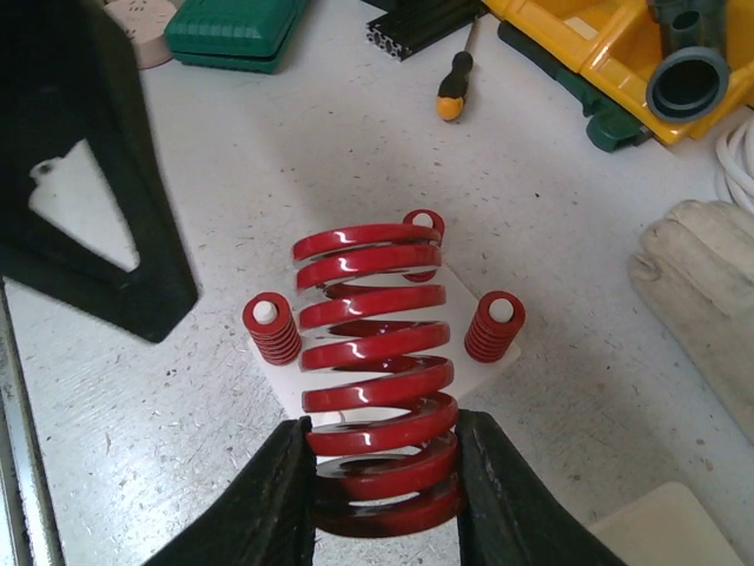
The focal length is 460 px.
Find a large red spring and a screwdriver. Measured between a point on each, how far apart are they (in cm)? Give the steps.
Large red spring: pixel (378, 344), depth ≈ 9.1 cm
Screwdriver: pixel (454, 87), depth ≈ 44.9 cm
Offset across the image ≈ 21.8 cm
Depth offset = 44.9 − 9.1 = 35.8 cm
Distance = √(offset across the image² + depth offset²) = √(21.8² + 35.8²) = 41.9 cm
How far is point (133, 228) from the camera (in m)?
0.102
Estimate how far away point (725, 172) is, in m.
0.403
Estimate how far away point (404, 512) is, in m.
0.082
